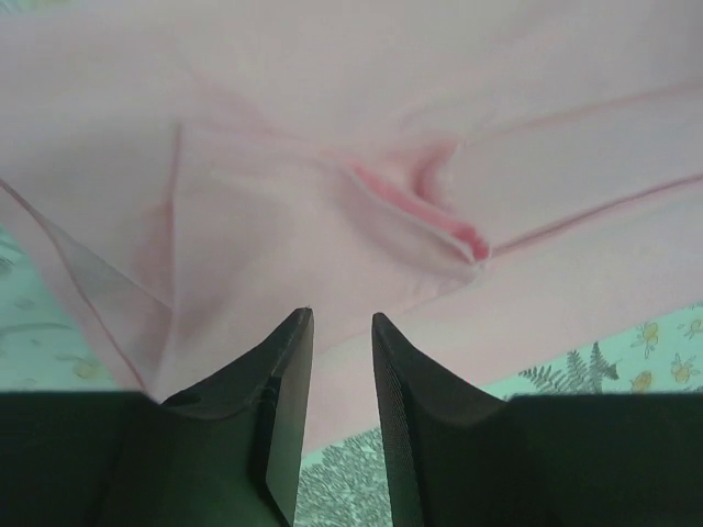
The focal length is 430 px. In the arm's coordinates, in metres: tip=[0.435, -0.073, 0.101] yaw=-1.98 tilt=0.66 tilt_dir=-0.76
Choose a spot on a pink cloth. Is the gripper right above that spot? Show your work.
Pink cloth: at (221, 165)
Where the gripper would land: (301, 263)
Error right in the image ≈ -0.037 m
Error up in the image ≈ 0.050 m
Image right, in the arm's axes = (cos(yaw), sin(yaw)) = (cos(-1.98), sin(-1.98)) = (-0.398, -0.917)
Image up, in the arm's axes = (-sin(yaw), cos(yaw)) = (0.917, -0.398)
Move = error right * image right + error up * image up = -0.037 * (-0.398, -0.917) + 0.050 * (0.917, -0.398) = (0.061, 0.014) m
Target = tip + move = (0.435, -0.073) + (0.061, 0.014) = (0.496, -0.059) m
Length of the move = sqrt(0.061^2 + 0.014^2) = 0.063 m
Lined up (within 0.02 m)? 0.063 >= 0.02, so no
